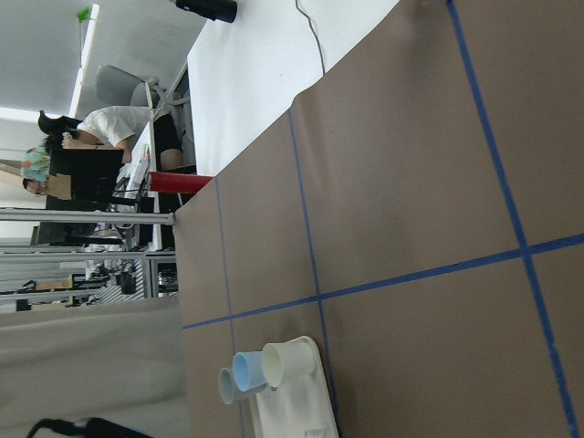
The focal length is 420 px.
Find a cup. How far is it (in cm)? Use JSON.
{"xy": [286, 360], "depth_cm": 74.6}
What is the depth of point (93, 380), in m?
1.750
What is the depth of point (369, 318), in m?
0.679
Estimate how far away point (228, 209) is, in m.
1.136
